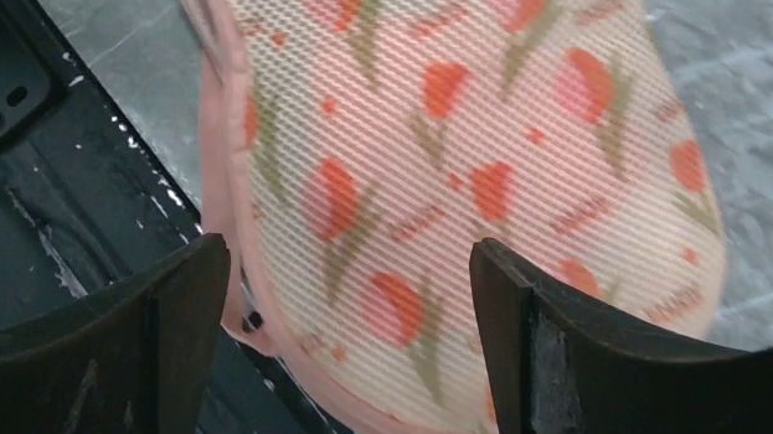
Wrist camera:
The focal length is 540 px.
Where is the laundry bag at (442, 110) left-right relative to the gripper fingers, and how far?
right: 32 mm
In order to align with the pink strap, should the arm translate left or right?
left
In gripper-forward terms, how far away is the laundry bag from the tips?
approx. 67 mm
How far in front of the end effector tip, along its axis, is the pink strap?
approx. 59 mm
